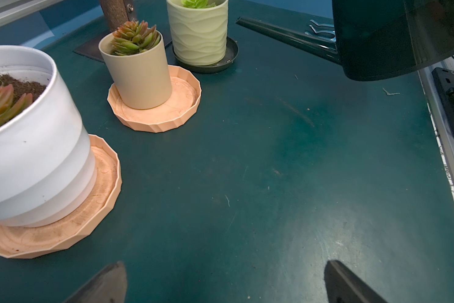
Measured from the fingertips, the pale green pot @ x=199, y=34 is 33 cm away.
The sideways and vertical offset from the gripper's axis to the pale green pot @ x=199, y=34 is 5 cm left and 9 cm up.
